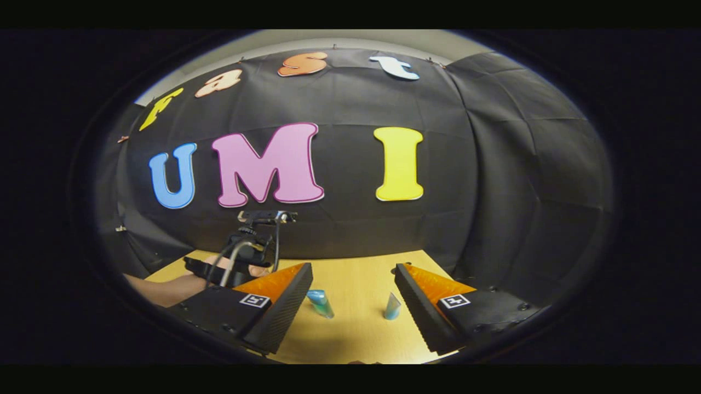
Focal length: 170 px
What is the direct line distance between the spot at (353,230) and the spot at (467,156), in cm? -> 55.7 centimeters.
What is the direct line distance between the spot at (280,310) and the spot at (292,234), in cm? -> 48.7 centimeters.
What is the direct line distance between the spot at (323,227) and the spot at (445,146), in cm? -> 53.1 centimeters.
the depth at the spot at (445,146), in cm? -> 46.9 centimeters.
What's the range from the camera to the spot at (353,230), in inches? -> 21.5 inches.
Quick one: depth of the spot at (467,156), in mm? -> 491 millimeters.
